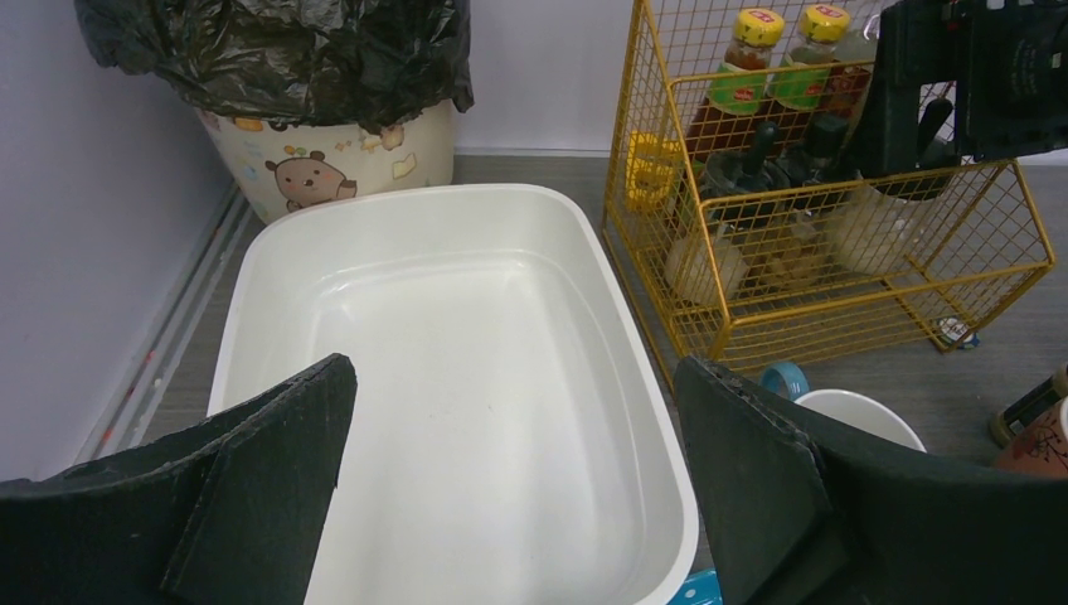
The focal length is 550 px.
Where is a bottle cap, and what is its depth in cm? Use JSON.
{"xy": [758, 24], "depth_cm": 36.8}
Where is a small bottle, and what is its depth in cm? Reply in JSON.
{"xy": [721, 126], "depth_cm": 42.1}
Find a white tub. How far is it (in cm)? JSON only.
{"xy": [513, 497], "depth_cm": 37.8}
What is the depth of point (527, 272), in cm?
51.1
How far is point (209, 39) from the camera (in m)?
0.32
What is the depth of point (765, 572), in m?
0.10
